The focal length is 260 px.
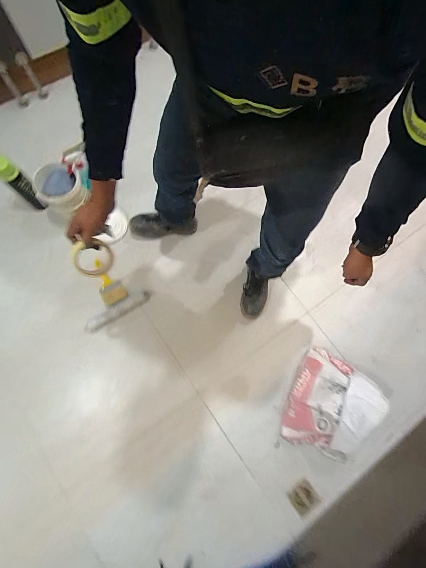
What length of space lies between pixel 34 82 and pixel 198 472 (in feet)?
6.706

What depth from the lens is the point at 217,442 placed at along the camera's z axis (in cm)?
100.2

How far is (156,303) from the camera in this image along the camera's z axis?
3.839ft

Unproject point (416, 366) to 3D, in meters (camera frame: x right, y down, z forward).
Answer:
(0.937, 0.384, 1.148)

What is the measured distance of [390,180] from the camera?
1.394ft

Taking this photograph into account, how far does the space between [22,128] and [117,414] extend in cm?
153.3

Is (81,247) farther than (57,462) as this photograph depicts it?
No

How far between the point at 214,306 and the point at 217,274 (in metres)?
0.166

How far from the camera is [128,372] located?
1.084 m

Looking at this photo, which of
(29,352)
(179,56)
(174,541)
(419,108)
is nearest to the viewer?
(419,108)

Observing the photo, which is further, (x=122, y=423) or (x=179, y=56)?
(x=122, y=423)

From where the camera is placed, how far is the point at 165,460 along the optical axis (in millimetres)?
943

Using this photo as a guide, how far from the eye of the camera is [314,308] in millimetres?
1195

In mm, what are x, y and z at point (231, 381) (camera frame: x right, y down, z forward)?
(81, 421, 1078)

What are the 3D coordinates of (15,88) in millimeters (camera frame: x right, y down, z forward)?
(-1001, -981, 1392)

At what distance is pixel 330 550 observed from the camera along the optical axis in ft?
2.912

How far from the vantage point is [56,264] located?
4.231 ft

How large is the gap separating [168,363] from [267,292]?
541mm

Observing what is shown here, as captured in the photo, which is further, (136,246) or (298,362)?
(136,246)

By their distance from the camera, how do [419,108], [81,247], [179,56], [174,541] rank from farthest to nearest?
[174,541]
[81,247]
[179,56]
[419,108]

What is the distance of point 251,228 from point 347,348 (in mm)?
719

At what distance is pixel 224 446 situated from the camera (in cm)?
100.1

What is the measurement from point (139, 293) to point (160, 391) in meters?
0.431
